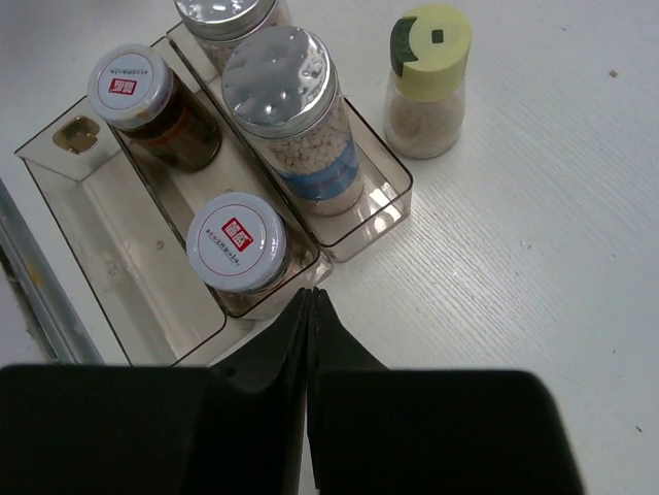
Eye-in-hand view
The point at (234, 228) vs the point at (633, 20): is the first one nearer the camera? Yes.
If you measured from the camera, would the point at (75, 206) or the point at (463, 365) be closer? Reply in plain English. I'd say the point at (463, 365).
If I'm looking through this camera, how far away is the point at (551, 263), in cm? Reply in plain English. Roughly 30.1 centimetres.
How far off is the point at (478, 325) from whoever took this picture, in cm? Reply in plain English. Its depth is about 30.2 centimetres.
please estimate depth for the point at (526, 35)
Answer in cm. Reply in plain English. Estimated at 34.0 centimetres.
